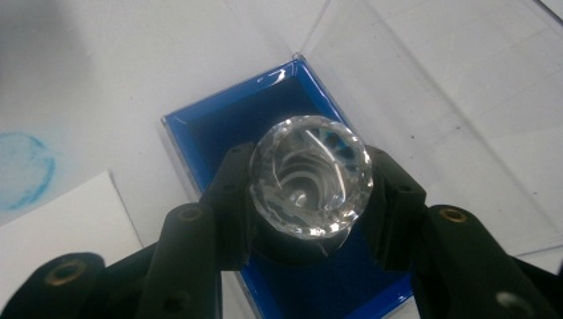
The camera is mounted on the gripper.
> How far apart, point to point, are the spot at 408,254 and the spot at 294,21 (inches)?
6.8 in.
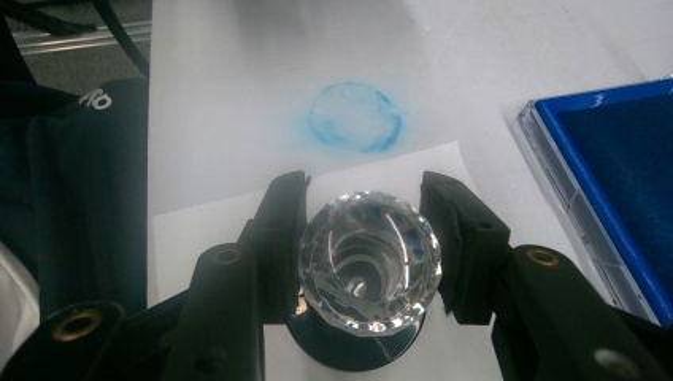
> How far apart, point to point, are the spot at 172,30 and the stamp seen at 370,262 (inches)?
7.8 in.
